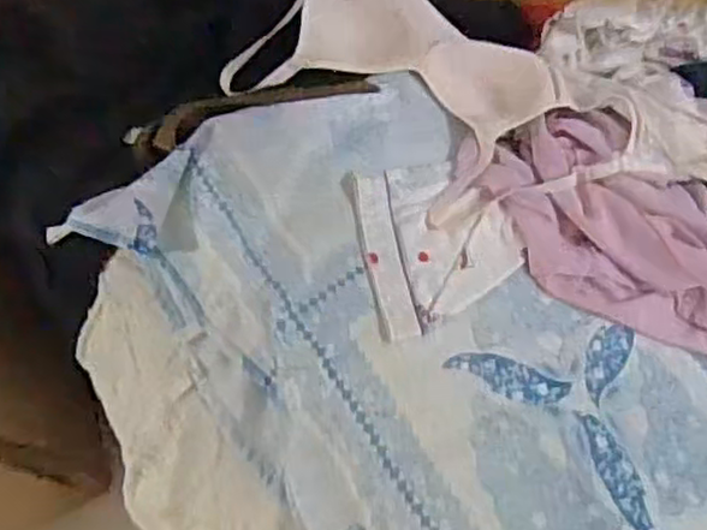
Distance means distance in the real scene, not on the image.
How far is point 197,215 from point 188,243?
0.027m

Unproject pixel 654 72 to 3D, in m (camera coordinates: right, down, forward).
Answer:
(0.306, -0.195, 0.807)

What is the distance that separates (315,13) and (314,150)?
14.8 cm

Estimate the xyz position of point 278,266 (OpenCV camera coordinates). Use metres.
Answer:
(-0.059, 0.000, 0.680)

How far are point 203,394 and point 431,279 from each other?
220 millimetres

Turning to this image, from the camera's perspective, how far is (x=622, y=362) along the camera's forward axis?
0.673m

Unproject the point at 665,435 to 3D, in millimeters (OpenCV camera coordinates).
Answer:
(247, 134, 645)

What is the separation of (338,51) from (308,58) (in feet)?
0.098

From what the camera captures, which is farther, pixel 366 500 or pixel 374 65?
pixel 374 65

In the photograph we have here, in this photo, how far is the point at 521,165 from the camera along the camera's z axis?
0.743m

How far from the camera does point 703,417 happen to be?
0.657 m

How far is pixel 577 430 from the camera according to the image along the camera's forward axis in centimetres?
63.4

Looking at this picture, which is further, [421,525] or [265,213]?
[265,213]

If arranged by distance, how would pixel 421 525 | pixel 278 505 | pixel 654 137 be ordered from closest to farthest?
pixel 421 525
pixel 278 505
pixel 654 137

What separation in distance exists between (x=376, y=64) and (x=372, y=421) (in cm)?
35.4

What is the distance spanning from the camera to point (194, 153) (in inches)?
28.50

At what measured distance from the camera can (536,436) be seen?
631mm

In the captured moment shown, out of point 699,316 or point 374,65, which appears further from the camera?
point 374,65

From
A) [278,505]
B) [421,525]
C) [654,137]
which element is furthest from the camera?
[654,137]

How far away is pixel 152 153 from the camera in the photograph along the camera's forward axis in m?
0.744

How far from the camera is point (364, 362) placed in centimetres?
64.9

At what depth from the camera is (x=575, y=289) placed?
2.306 ft

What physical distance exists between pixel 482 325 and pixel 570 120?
22.9 cm
